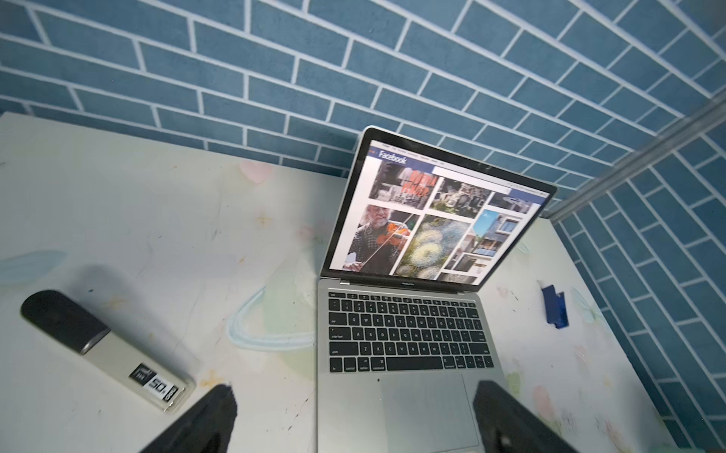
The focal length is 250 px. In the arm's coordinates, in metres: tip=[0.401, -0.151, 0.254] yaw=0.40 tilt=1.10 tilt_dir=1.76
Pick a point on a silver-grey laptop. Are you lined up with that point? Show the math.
Silver-grey laptop: at (437, 213)
Going straight down, the gripper lands at: (273, 411)
Offset right in the image: about 0.159 m
Offset up in the image: about 0.205 m
Image right, in the arm's axes = (cos(yaw), sin(yaw)) = (cos(0.40), sin(0.40)) = (0.921, 0.389)
Image up, in the arm's axes = (-sin(yaw), cos(yaw)) = (-0.389, 0.921)
Move = offset right * image right + offset up * image up = 0.159 * (0.921, 0.389) + 0.205 * (-0.389, 0.921) = (0.067, 0.251) m
Target = tip + move = (0.401, -0.151) + (0.067, 0.251) = (0.468, 0.100) m
Distance to move = sqrt(0.067^2 + 0.251^2) = 0.260 m
Lined up (within 0.02 m)? 0.260 >= 0.02, so no
